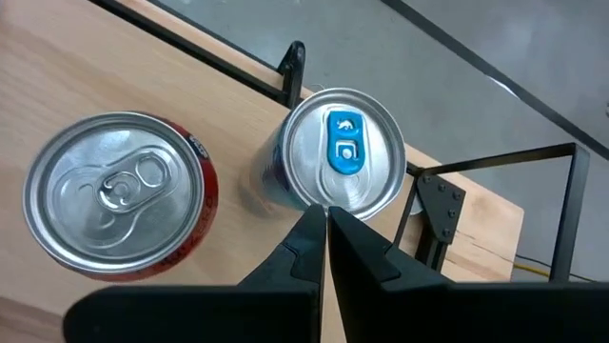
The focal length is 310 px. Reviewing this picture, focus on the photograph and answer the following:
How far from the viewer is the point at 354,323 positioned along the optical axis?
7.4 cm

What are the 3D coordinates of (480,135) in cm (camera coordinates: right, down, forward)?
(83.6, -15.7, 144.5)

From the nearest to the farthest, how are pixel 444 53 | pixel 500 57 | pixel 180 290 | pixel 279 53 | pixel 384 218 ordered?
1. pixel 180 290
2. pixel 384 218
3. pixel 279 53
4. pixel 444 53
5. pixel 500 57

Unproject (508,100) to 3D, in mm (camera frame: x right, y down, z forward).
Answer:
(1036, -344, 1538)

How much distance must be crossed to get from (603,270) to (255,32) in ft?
6.79

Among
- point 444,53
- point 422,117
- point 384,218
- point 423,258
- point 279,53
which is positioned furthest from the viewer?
point 444,53

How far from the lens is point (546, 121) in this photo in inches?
63.28

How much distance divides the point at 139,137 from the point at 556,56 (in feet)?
7.46

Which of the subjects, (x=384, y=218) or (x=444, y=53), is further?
(x=444, y=53)

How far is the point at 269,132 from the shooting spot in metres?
0.25

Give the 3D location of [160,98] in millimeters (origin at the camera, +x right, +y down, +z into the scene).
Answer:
(-105, -52, 228)

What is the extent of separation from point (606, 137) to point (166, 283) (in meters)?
2.41

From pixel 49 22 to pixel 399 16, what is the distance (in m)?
1.46

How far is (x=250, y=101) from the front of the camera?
0.25 m

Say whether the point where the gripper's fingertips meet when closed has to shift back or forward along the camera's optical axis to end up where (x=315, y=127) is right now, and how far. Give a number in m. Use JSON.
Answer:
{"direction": "forward", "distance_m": 0.027}

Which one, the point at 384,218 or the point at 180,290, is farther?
the point at 384,218

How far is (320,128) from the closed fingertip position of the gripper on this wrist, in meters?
0.05

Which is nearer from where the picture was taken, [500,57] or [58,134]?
[58,134]

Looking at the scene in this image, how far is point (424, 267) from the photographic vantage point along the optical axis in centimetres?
6.5

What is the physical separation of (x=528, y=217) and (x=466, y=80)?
725 millimetres

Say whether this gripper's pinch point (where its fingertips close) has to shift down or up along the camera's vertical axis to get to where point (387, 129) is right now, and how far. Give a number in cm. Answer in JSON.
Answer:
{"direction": "up", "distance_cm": 3.7}

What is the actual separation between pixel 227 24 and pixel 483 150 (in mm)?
1251

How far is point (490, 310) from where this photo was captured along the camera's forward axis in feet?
0.11

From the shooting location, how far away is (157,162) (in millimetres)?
108

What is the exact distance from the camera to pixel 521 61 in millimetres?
1623

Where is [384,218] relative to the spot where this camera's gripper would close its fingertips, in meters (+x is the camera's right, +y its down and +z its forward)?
(0.062, 0.025, 0.162)

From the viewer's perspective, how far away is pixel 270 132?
0.821ft
